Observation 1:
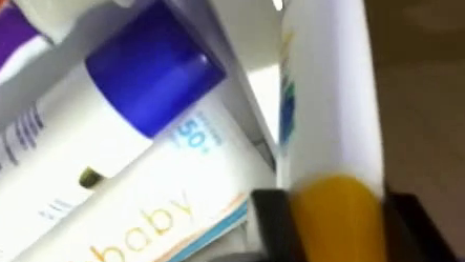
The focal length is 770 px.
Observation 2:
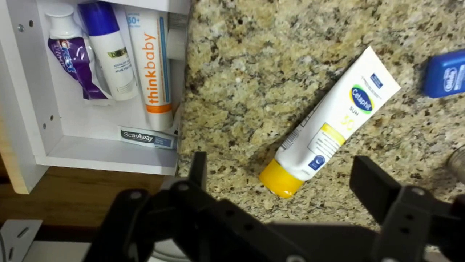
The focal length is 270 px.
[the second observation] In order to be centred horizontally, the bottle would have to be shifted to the right.
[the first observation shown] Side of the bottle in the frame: left.
